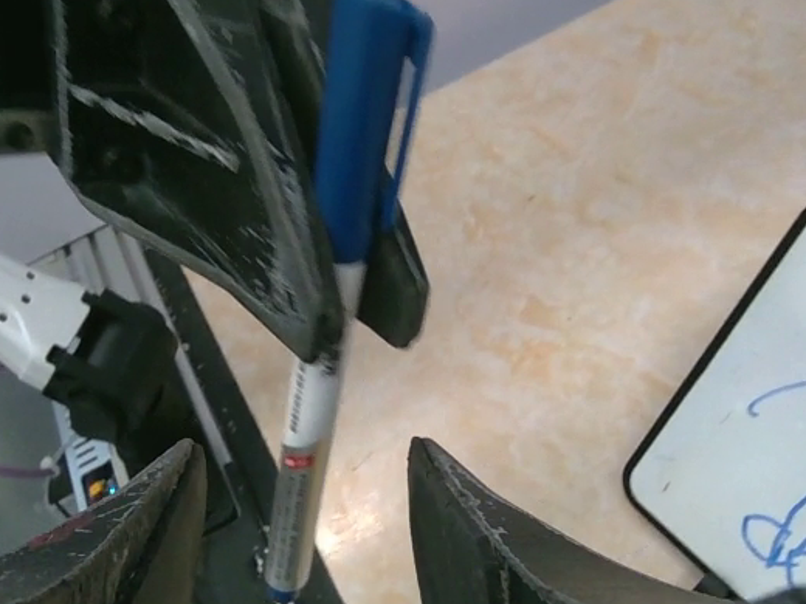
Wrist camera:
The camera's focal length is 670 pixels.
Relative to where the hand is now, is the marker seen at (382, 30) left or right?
I'm going with right.

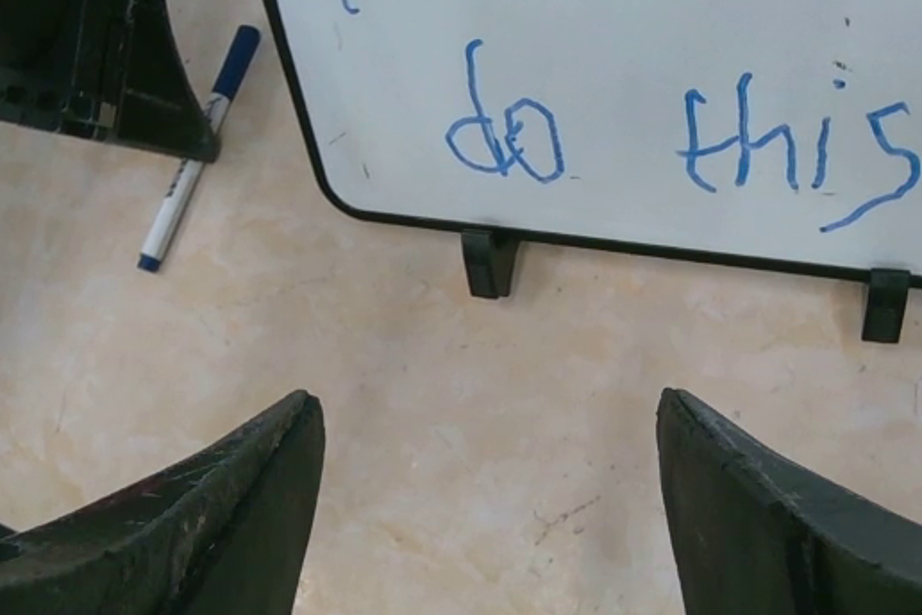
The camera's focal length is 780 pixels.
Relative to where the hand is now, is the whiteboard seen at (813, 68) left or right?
I'm going with right.

